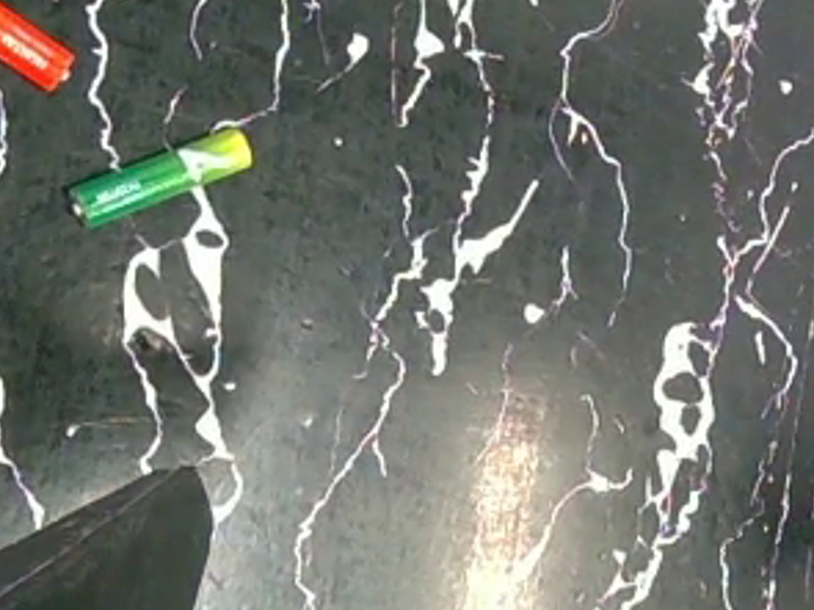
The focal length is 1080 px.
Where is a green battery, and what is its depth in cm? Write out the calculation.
Location: (175, 172)
Edge pixels: (74, 210), (249, 144)
Apparent size = sqrt((249 - 74)^2 + (210 - 144)^2) = 187 px
Actual size ≈ 4.4 cm
Distance = focal length * actual size / apparent size = 1080 * 4.4 / 187 = 25.4 cm
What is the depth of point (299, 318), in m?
0.284
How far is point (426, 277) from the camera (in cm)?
30.3
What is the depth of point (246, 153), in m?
0.266
